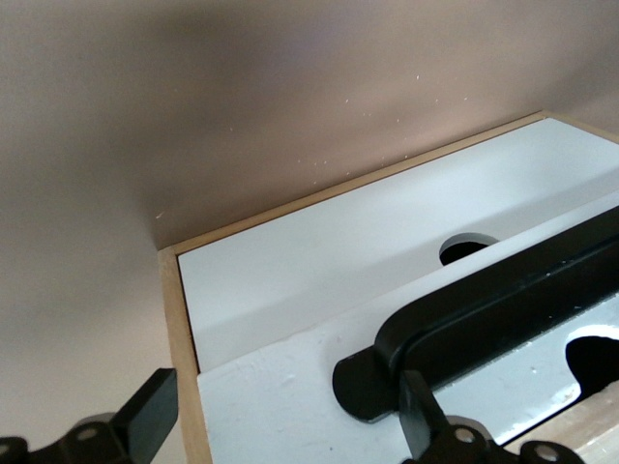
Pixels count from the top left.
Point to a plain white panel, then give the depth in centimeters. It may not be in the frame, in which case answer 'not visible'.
(329, 256), 24 centimetres

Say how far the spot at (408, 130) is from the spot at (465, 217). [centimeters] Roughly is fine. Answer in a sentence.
The spot at (408, 130) and the spot at (465, 217) are 8 centimetres apart.

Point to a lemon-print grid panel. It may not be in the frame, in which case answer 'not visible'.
not visible

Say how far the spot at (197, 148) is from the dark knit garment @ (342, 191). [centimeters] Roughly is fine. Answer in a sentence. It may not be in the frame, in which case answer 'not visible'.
not visible

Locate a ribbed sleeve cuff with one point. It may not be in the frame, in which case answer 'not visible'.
not visible

